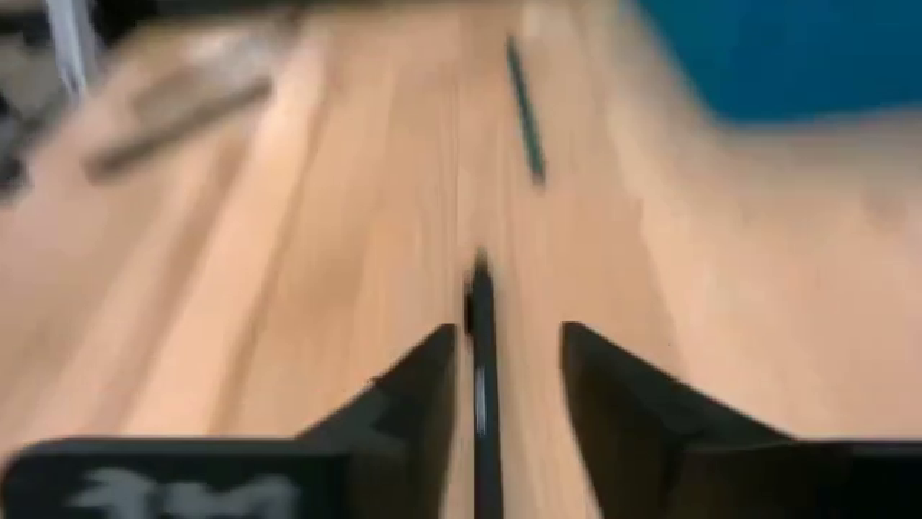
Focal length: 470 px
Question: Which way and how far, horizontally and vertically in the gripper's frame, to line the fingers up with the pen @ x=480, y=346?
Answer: 0.4 cm to the left, then 4.2 cm down

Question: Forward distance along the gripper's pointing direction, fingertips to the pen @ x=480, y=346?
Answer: 6.8 cm

